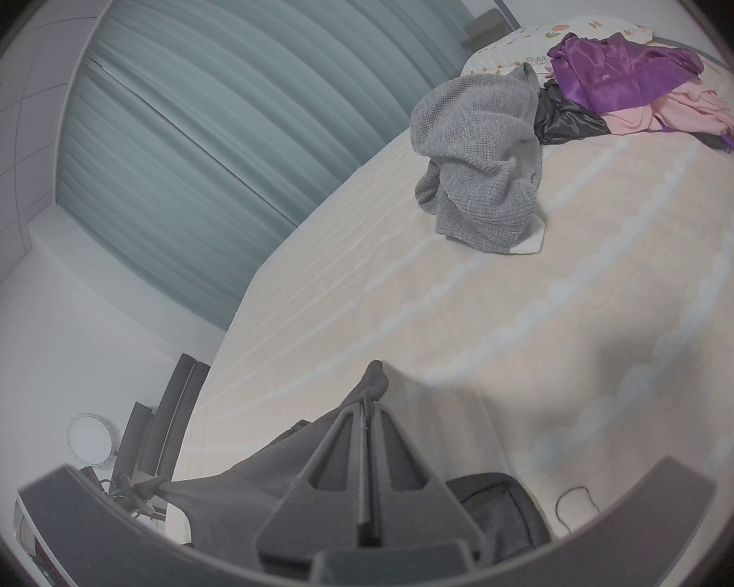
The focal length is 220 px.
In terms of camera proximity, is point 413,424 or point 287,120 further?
point 287,120

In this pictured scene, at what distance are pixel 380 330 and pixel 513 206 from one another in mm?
166

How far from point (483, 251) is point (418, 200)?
0.15 m

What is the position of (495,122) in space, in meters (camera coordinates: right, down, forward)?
(0.121, -0.158, 0.152)

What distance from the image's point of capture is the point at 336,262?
0.42 m

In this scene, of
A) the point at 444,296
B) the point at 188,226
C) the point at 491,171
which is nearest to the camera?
the point at 491,171

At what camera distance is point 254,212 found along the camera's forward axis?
53.69 inches

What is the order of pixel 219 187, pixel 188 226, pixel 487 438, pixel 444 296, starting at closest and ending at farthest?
1. pixel 487 438
2. pixel 444 296
3. pixel 219 187
4. pixel 188 226

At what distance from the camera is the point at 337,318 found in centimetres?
29.9

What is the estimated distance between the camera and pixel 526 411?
10.1 centimetres

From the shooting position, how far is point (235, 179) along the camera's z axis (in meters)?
1.20

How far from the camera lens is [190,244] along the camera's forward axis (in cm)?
151.4

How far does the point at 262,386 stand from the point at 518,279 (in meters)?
0.40

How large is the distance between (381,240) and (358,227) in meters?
0.13

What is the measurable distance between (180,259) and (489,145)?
235.1cm

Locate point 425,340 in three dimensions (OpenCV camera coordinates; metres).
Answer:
(0.051, 0.040, 0.182)

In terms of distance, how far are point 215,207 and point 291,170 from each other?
26.32 inches

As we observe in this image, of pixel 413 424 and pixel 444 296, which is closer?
pixel 413 424

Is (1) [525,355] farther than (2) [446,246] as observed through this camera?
No

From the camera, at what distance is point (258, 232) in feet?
4.81

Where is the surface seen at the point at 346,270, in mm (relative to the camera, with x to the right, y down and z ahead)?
(-36, -39, 368)

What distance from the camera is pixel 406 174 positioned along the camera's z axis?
446 millimetres

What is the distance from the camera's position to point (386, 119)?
1.02m
